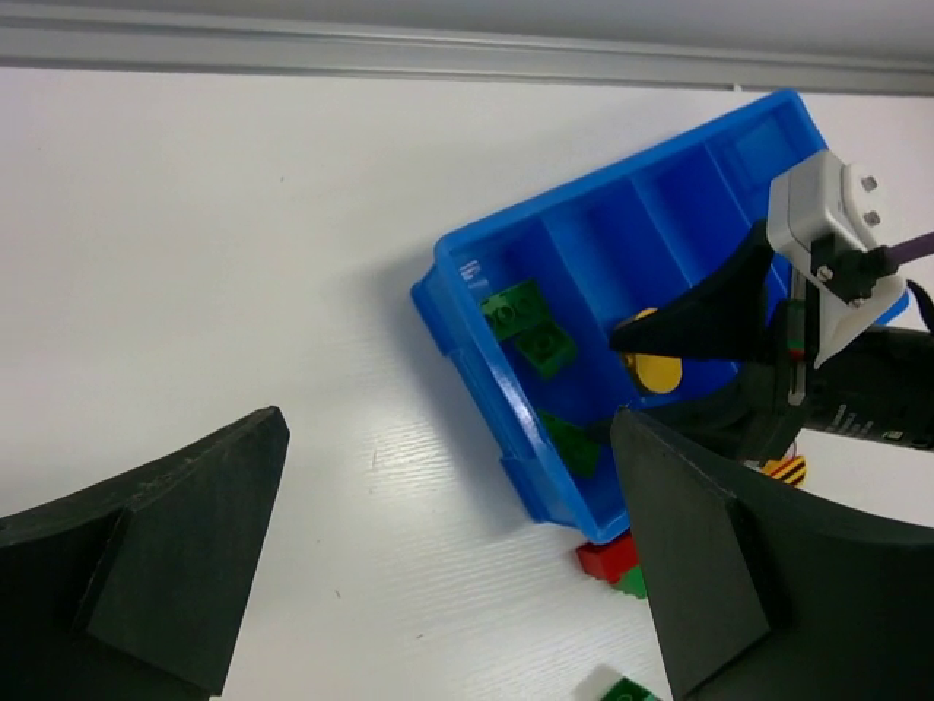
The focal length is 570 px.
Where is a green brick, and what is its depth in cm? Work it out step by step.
Pixel: (514, 310)
Opposite edges: (506, 289), (523, 329)
Size in pixels = sqrt((523 - 506)**2 + (329 - 289)**2) = 43 px
Real size ~ 3.1 cm
Distance from the camera = focal length * real size / size in pixels = 570 * 3.1 / 43 = 41.1 cm
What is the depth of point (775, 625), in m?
0.071
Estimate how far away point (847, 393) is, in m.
0.257
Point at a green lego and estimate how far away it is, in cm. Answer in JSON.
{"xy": [578, 451], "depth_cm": 40.0}
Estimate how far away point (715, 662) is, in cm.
8.9
